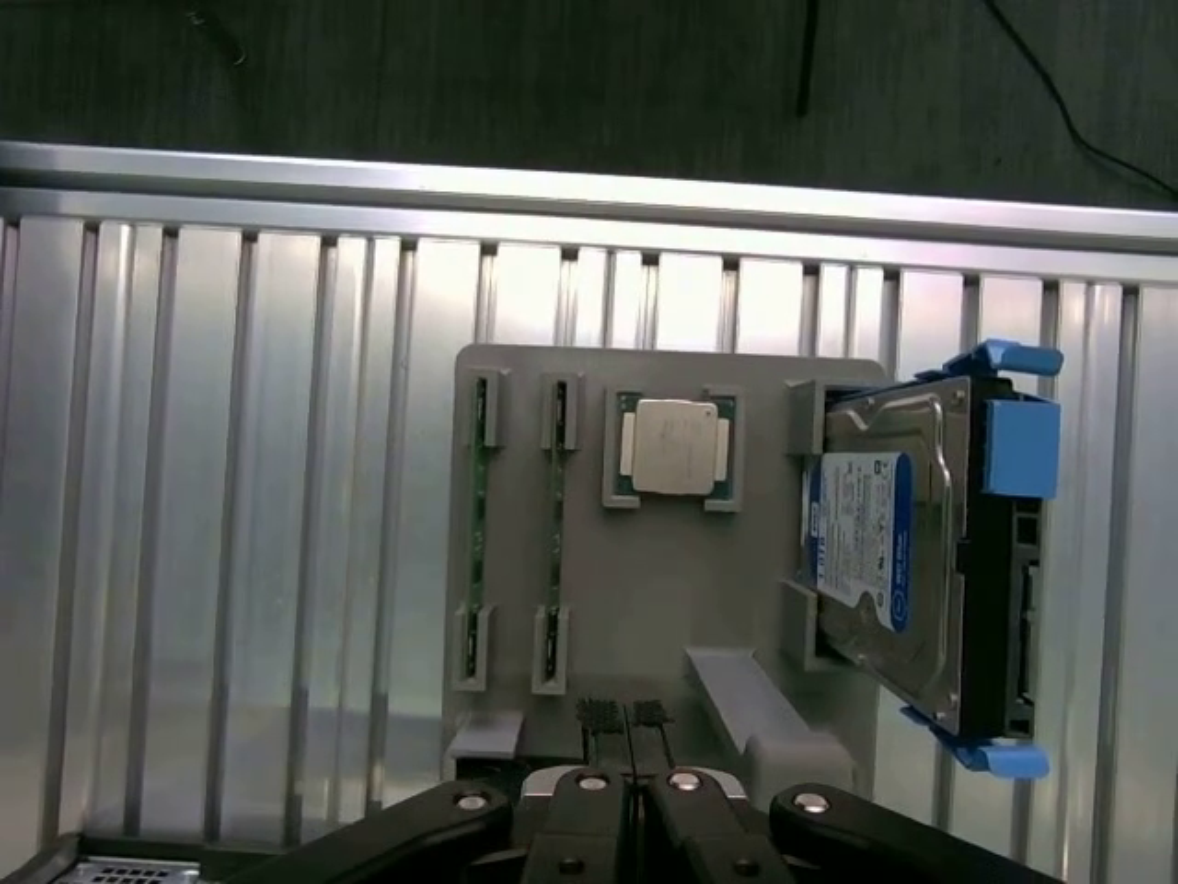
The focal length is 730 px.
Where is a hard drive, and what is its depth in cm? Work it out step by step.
Location: (917, 544)
Endpoints: (910, 701), (938, 380)
Size in the image = √((938 - 910)² + (701 - 380)²) = 322 px
Physical size ≈ 10.0 cm
Distance = focal length × physical size / size in the image = 730 × 10.0 / 322 = 22.7 cm
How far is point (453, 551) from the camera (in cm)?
35.0
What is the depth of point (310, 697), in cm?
35.4
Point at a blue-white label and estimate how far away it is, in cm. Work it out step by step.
Location: (860, 492)
Endpoints: (859, 453), (859, 603)
Size in the image = 603 - 453 = 150 px
Physical size ≈ 5.6 cm
Distance = focal length × physical size / size in the image = 730 × 5.6 / 150 = 27.3 cm
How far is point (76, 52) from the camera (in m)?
1.210
